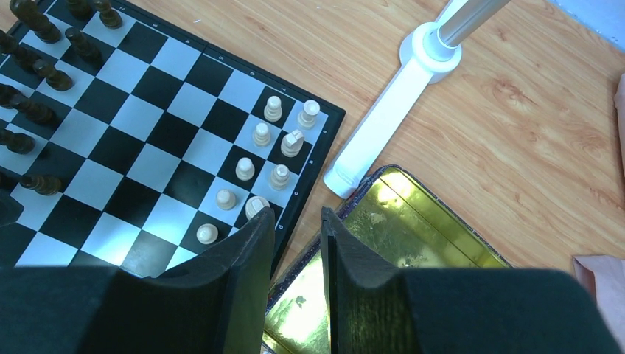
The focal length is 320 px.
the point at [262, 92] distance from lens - 288mm.
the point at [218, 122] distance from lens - 275mm.
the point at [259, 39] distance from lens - 316mm.
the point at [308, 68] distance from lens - 319mm.
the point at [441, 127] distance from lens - 334mm.
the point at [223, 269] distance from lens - 77mm.
